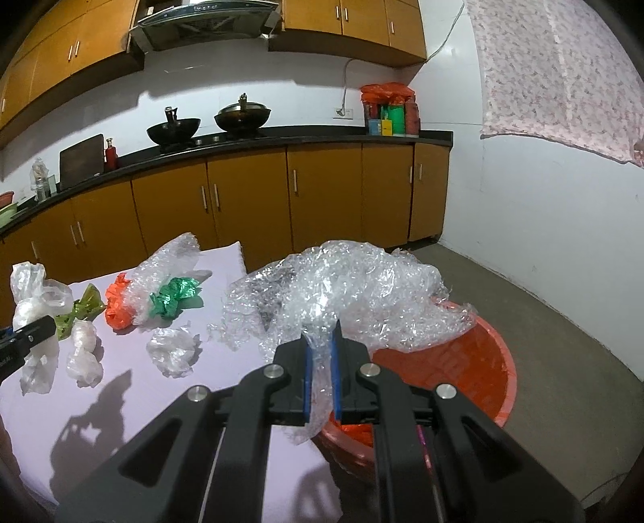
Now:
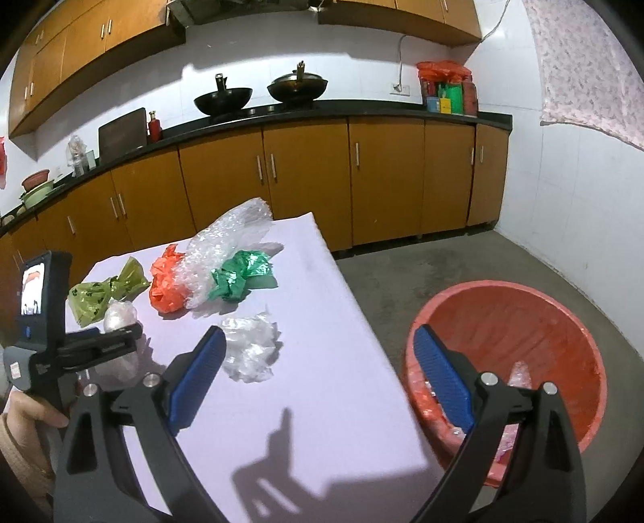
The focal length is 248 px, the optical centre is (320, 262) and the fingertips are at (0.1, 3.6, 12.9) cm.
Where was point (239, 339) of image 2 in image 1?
[166, 344]
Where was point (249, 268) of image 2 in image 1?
[181, 292]
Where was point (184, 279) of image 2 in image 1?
[130, 301]
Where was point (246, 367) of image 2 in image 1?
[173, 365]
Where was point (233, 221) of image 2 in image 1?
[167, 254]
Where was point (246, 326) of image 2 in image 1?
[171, 334]
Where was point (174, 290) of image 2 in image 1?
[124, 310]
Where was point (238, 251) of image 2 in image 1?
[172, 278]
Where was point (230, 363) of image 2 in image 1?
[160, 362]
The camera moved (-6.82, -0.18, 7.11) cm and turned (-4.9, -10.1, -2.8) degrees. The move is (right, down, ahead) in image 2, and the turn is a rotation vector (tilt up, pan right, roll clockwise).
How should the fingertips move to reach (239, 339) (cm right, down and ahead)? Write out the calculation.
In image 1: (166, 344)
Lens distortion: too large to triangulate
Depth ≈ 20.3 cm
Right of the camera ≈ -7.2 cm
Down from the camera ≈ 6.8 cm
From the fingertips = (right, down, depth) − fingertips = (-7.2, 6.8, 20.3) − (0.1, 3.6, 12.9) = (-7.3, 3.2, 7.4) cm
Would closing now pinch that exact spot? no
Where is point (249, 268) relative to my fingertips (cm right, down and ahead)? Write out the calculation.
In image 1: (181, 292)
Lens distortion: too large to triangulate
Depth ≈ 32.4 cm
Right of the camera ≈ -9.6 cm
Down from the camera ≈ 0.8 cm
From the fingertips = (right, down, depth) − fingertips = (-9.6, 0.8, 32.4) − (0.1, 3.6, 12.9) = (-9.7, -2.8, 19.5) cm
Would closing now pinch that exact spot? no
